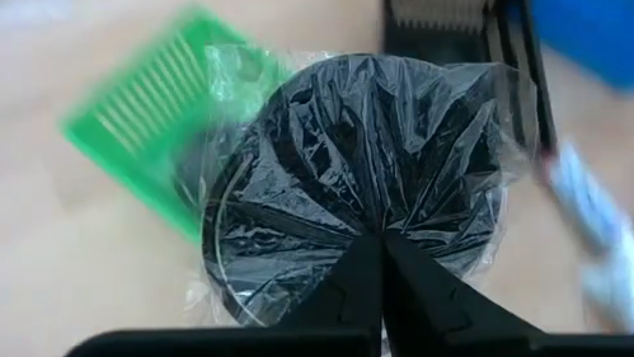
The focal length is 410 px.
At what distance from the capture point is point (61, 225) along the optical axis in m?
0.273

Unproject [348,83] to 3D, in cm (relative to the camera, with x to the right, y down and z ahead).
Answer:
(0.9, -2.8, 12.0)

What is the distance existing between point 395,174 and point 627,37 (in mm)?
292

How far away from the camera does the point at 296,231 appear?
0.114m

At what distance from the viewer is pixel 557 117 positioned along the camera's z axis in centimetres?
31.9

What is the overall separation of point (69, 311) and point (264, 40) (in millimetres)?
230

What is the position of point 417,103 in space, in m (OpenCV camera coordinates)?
(0.029, -0.022, 0.117)

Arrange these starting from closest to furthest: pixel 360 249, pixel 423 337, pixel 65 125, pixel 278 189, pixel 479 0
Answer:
1. pixel 423 337
2. pixel 360 249
3. pixel 278 189
4. pixel 65 125
5. pixel 479 0

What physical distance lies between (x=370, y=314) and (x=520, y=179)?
276 mm

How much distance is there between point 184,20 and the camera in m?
0.262

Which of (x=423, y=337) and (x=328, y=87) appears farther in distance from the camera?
(x=328, y=87)

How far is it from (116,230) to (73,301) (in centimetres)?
4.8

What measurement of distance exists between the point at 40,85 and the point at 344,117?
0.281 meters

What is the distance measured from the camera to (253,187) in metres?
0.118

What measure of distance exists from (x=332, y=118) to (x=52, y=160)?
247mm

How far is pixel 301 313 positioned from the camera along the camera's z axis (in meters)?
0.065

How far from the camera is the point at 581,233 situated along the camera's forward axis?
0.290 meters

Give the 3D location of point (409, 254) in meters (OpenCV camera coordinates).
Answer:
(0.020, 0.016, 0.088)

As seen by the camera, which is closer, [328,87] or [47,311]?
[328,87]

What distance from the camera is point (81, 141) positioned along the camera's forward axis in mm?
237

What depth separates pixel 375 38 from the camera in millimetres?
333

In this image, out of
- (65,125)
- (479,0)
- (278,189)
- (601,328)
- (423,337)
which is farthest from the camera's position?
(479,0)

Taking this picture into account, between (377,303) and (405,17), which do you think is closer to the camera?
(377,303)
